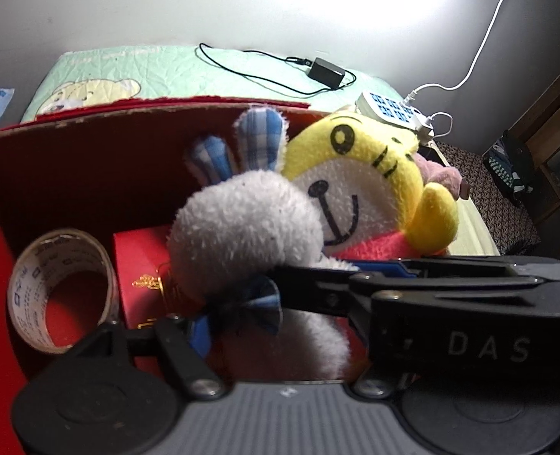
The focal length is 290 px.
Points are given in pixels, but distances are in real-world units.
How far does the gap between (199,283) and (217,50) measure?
498mm

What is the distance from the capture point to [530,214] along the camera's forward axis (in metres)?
1.06

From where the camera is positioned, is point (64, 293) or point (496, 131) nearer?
point (64, 293)

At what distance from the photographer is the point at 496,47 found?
56.7cm

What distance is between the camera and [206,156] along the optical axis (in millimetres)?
169

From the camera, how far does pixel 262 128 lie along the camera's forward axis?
0.16 m

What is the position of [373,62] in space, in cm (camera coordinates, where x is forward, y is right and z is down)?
(59.5, 22.7, -41.2)

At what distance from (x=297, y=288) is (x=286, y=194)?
4.3 centimetres

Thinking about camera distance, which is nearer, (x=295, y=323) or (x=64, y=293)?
(x=295, y=323)

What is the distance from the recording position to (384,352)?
0.204 feet

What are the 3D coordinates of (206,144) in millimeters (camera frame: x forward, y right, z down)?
(171, -47, -52)

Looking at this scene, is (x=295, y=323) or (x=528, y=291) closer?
(x=528, y=291)

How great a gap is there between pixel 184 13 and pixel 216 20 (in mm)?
63

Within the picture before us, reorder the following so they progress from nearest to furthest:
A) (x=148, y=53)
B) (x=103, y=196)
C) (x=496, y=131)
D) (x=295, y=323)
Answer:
(x=295, y=323), (x=103, y=196), (x=148, y=53), (x=496, y=131)

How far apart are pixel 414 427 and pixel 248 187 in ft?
0.36

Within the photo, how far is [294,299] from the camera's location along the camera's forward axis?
0.11 m

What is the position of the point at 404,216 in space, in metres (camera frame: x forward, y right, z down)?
(0.149, 0.069, -0.006)

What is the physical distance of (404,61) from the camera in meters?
0.61

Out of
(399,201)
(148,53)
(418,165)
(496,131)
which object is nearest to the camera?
(399,201)

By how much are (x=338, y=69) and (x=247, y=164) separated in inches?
17.96

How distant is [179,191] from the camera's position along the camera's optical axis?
8.11 inches

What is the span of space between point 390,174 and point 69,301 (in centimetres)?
24.9

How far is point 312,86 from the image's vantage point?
489 millimetres
